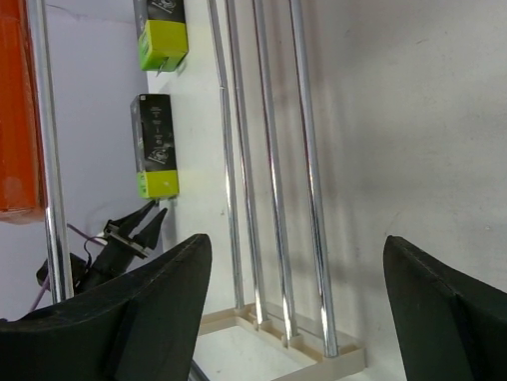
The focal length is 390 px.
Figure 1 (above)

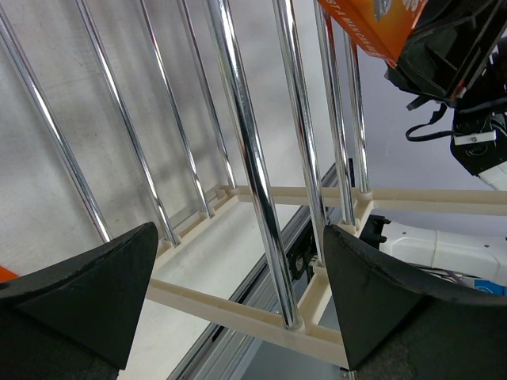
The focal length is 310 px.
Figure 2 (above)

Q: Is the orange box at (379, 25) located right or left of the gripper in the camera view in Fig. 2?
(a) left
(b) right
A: b
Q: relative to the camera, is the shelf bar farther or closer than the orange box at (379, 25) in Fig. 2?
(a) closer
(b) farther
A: a
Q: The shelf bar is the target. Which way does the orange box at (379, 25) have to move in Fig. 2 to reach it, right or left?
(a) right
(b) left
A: b
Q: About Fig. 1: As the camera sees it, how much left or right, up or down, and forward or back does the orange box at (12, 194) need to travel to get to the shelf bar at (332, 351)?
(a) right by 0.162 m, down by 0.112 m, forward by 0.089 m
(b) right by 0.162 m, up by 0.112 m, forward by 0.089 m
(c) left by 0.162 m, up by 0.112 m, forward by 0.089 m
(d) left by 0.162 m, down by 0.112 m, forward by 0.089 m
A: a
